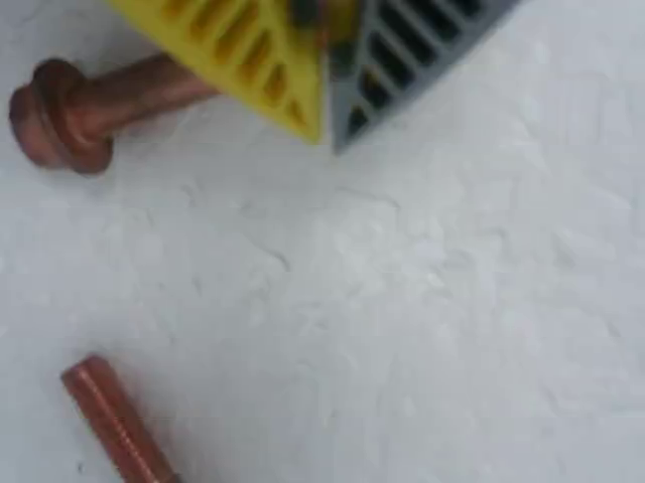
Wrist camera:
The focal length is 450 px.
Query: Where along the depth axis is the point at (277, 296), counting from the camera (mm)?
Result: 140 millimeters.
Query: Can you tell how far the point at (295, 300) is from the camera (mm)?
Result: 140 millimeters.
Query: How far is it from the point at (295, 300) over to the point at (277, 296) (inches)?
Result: 0.2 inches.
